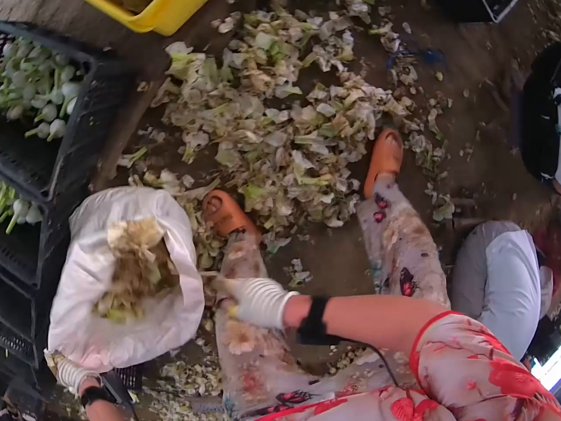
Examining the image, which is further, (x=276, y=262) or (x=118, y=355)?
(x=276, y=262)

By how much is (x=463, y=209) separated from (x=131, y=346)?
4.420ft

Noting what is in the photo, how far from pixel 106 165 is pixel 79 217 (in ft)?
0.530

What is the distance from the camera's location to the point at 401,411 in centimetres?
15.5

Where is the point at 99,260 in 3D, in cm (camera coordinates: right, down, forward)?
(-34.7, 9.1, 42.2)

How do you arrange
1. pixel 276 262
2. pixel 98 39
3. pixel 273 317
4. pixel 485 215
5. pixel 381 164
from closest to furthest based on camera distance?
pixel 273 317 < pixel 98 39 < pixel 381 164 < pixel 276 262 < pixel 485 215

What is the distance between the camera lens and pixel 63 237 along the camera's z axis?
561 mm

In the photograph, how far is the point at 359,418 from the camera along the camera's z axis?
0.172 meters

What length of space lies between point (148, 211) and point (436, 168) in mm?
1010

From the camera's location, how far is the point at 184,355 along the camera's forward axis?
1.155 m

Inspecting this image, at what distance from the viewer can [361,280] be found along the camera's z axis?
1.124m

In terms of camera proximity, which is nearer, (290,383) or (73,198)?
(290,383)

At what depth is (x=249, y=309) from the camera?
0.368 m

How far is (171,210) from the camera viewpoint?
0.615 m

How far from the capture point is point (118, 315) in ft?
1.869

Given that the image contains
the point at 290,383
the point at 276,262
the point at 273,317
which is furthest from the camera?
the point at 276,262

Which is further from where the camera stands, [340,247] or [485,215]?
[485,215]

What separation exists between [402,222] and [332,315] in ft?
1.326

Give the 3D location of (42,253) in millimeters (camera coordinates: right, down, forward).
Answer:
(-550, 86, 429)

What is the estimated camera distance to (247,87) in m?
0.637

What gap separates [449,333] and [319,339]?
0.609 feet

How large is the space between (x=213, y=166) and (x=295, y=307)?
0.518m

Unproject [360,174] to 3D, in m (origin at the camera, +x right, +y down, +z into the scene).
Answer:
(0.265, -0.123, 0.853)
